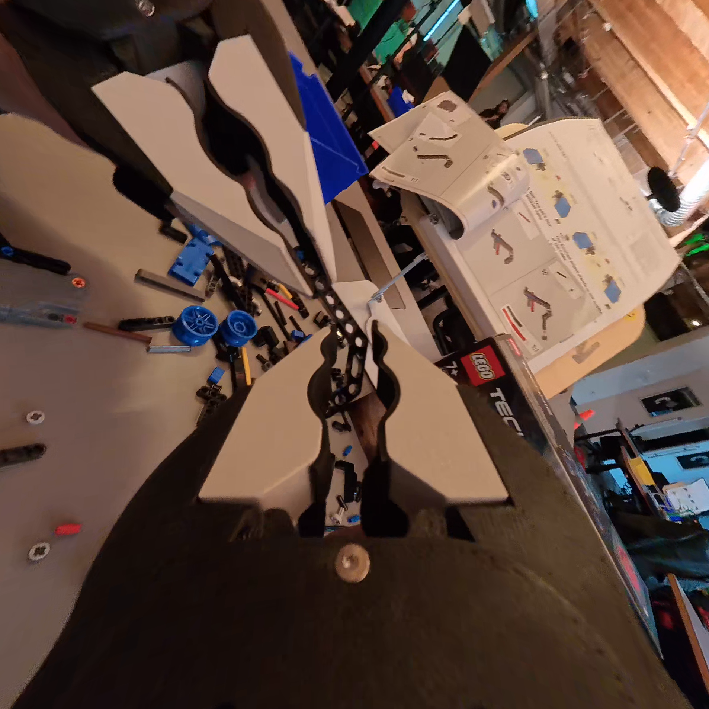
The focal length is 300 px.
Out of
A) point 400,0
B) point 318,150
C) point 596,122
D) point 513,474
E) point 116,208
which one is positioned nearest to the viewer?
point 513,474

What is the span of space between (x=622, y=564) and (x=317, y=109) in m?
0.735

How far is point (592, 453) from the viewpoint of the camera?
4672 mm

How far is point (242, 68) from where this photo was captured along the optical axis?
0.120 m

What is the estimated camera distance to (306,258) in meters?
0.139

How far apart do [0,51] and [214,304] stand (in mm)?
186

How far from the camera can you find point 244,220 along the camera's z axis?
0.120 m

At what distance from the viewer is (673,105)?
14.239 feet

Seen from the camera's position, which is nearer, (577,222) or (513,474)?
(513,474)

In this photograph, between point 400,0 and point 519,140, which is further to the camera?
point 400,0

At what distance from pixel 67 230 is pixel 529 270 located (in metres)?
0.469

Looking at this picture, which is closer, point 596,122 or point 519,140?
point 519,140

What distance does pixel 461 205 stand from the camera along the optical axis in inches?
12.93

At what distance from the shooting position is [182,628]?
0.139 feet

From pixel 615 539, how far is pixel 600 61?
777.5cm

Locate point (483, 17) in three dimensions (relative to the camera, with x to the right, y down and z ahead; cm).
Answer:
(72.1, -190.5, 168.9)

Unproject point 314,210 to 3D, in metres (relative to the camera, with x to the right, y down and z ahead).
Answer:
(-0.018, -0.063, 0.130)

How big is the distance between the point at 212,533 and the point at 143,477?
190 mm

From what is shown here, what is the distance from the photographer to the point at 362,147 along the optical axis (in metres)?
2.416

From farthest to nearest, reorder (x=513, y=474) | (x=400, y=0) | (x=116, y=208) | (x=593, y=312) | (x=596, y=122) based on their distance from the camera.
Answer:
(x=400, y=0) > (x=596, y=122) > (x=593, y=312) > (x=116, y=208) > (x=513, y=474)

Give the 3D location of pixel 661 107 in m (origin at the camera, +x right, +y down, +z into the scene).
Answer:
(4.603, -3.729, 4.505)

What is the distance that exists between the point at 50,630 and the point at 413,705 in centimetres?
21.5

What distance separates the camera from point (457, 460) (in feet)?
0.233
